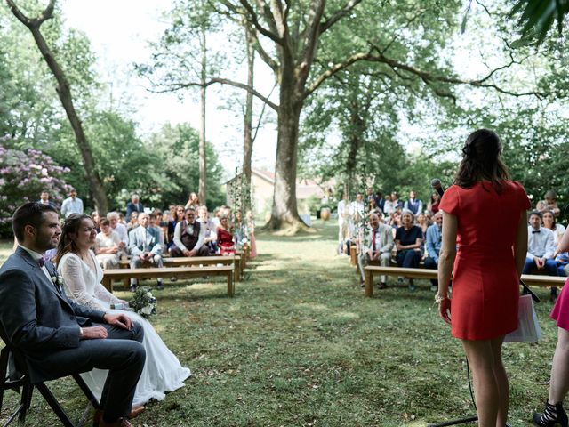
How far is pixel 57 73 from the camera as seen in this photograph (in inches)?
640

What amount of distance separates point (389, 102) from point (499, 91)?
8953 millimetres

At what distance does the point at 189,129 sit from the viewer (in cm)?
4938

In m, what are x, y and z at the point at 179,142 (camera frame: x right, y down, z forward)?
(-9.99, -6.70, 43.56)

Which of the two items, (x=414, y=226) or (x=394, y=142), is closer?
(x=414, y=226)

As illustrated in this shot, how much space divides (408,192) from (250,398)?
2679cm

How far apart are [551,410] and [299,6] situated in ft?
59.4

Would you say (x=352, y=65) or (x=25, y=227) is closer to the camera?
(x=25, y=227)

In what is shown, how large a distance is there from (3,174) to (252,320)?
15964 mm

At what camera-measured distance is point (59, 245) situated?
3934 millimetres

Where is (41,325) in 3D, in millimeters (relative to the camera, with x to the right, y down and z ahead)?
(-1514, 695, 2859)

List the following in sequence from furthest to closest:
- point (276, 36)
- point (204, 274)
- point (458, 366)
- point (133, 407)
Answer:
1. point (276, 36)
2. point (204, 274)
3. point (458, 366)
4. point (133, 407)

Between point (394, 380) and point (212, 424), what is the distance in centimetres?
171

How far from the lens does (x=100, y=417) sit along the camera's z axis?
331 cm

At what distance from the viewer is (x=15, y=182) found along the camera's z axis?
59.2 feet

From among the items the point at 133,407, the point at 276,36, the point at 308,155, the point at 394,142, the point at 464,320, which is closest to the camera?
the point at 464,320

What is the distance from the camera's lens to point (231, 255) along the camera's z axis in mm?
9836

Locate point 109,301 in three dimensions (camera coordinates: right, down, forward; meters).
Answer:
(-1.57, 0.79, 4.12)

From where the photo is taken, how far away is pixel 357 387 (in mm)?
4020

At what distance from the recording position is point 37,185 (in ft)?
60.6

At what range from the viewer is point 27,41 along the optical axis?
32.0m

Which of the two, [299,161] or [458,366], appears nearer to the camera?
[458,366]

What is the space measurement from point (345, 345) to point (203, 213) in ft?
19.0
